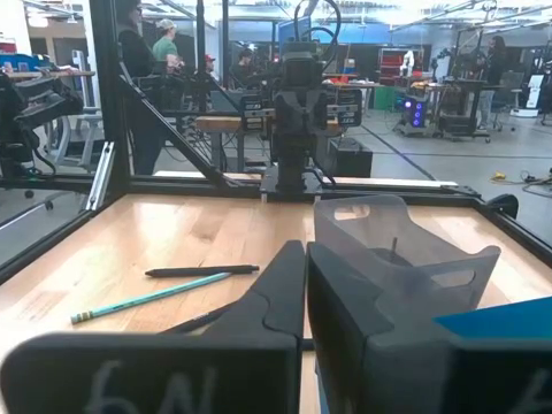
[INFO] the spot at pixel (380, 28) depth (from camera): 4.36 m
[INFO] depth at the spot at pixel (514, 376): 0.03 m
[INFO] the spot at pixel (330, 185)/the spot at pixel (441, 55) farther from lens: the spot at pixel (441, 55)
